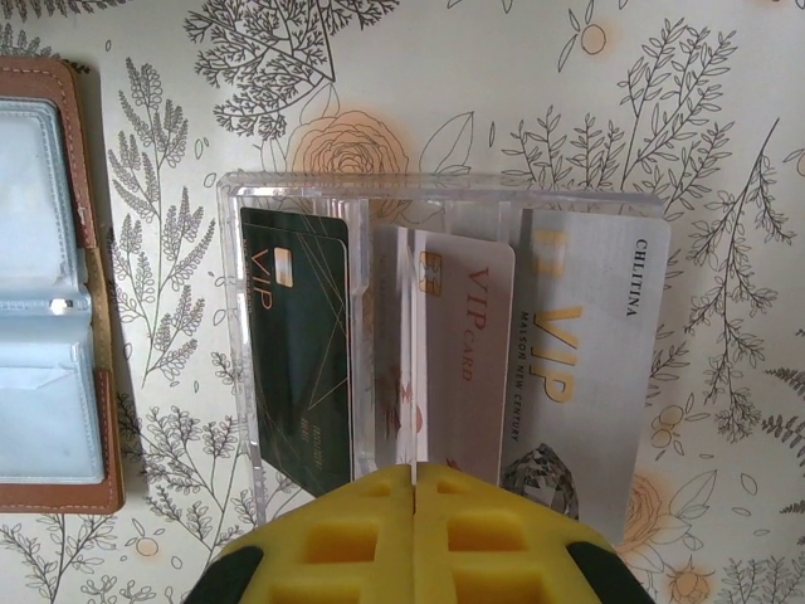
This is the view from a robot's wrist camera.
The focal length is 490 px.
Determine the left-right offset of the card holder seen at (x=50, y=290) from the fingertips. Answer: Left 118 millimetres
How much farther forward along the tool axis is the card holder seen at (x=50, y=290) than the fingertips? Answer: 79 millimetres
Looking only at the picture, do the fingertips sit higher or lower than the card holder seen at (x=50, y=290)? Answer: Lower
